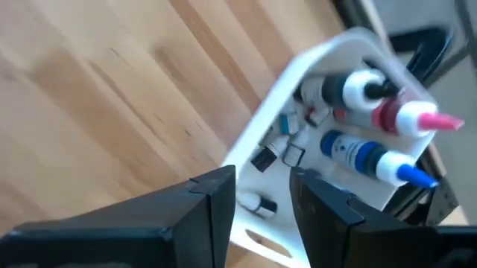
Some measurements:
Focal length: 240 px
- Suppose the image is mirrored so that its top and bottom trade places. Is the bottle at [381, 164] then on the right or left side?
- Right
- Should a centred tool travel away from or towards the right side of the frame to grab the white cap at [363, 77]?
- Towards
